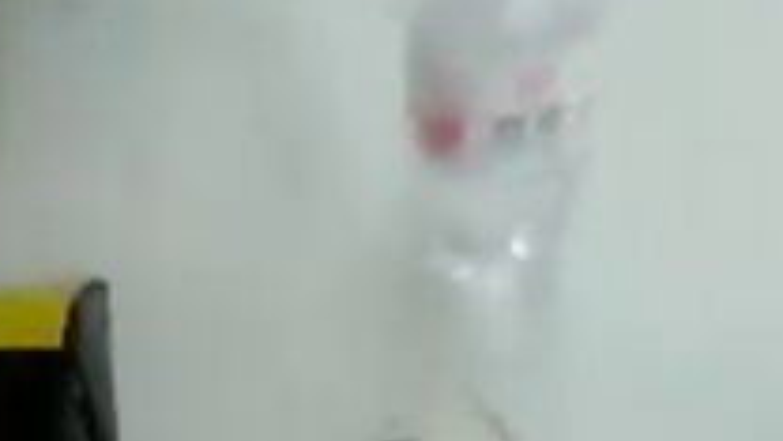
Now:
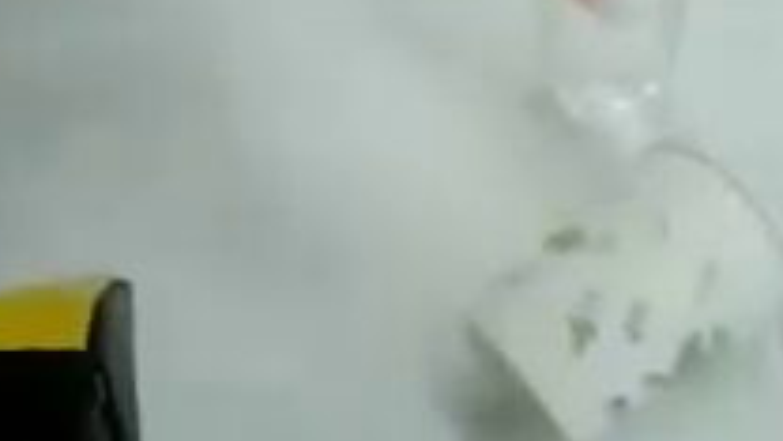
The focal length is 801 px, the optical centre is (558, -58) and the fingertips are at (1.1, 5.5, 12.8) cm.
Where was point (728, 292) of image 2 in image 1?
out of view
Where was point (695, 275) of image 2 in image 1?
out of view
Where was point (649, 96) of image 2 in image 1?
[529, 271]
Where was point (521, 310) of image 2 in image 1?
out of view
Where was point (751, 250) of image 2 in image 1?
out of view
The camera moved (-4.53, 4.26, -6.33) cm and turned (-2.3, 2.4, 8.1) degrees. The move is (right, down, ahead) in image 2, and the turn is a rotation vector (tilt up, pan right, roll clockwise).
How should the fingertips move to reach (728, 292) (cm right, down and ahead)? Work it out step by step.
Match in image 1: out of view, so can't triangulate
Depth ≈ 20.2 cm
Right of the camera ≈ 4.7 cm
Down from the camera ≈ 9.6 cm
From the fingertips = (right, down, depth) − fingertips = (4.7, 9.6, 20.2) − (1.1, 5.5, 12.8) = (3.6, 4.1, 7.4) cm
Between the fingers? no
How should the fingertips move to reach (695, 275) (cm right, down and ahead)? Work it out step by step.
Match in image 1: out of view, so can't triangulate
Depth ≈ 20.2 cm
Right of the camera ≈ 3.7 cm
Down from the camera ≈ 9.0 cm
From the fingertips = (right, down, depth) − fingertips = (3.7, 9.0, 20.2) − (1.1, 5.5, 12.8) = (2.6, 3.5, 7.4) cm
Between the fingers? no
